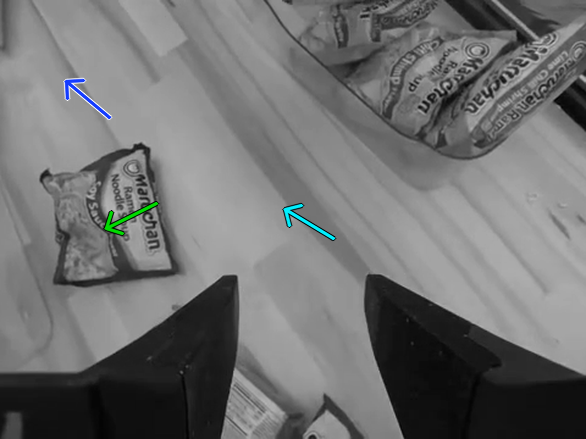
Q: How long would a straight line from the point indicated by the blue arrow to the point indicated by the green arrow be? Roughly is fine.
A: I'd say 22 centimeters.
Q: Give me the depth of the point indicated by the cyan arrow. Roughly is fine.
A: It's roughly 40 centimeters from the lens.
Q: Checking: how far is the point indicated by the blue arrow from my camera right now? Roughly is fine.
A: Approximately 46 centimeters.
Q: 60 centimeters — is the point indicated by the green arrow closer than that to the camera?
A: Yes.
